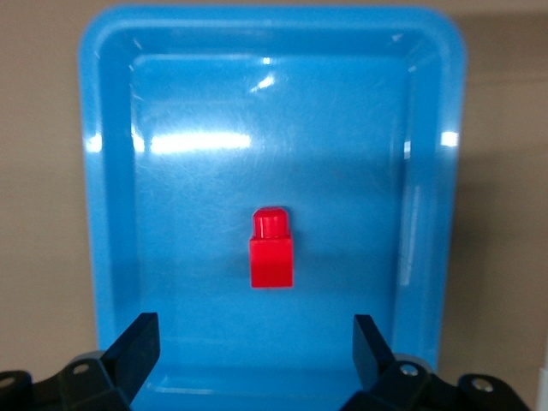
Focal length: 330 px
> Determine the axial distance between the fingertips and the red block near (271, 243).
0.080 m forward.
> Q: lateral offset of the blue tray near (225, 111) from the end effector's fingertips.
From here, 0.029 m left.
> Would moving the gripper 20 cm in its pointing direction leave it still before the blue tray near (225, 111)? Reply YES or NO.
NO.
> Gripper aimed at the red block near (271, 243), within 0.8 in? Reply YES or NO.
NO.
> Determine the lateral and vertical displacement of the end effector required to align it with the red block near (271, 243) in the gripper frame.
You'd move 0.006 m right and 0.030 m up.
